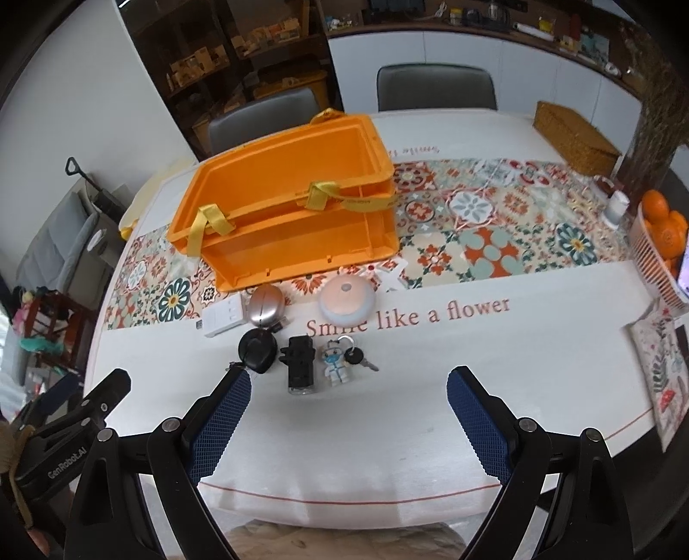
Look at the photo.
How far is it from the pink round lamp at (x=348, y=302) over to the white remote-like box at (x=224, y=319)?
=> 19.0 centimetres
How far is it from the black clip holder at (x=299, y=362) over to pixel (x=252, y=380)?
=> 8.0 centimetres
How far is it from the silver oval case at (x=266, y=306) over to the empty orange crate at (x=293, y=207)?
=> 13.9 centimetres
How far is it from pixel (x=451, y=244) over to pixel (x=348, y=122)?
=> 24.7 centimetres
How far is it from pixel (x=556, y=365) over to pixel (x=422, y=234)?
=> 27.6 centimetres
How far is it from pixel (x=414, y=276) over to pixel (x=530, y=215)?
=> 25.9 centimetres
